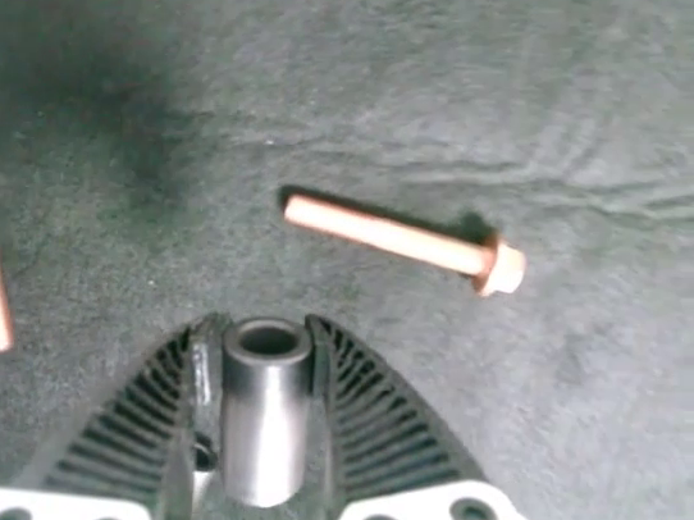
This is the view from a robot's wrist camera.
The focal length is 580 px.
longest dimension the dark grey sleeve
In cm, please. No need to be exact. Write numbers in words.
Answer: Four centimetres.
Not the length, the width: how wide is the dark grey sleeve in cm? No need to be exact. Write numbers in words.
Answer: Two centimetres.
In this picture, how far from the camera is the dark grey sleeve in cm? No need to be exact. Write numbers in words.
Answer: Twelve centimetres.
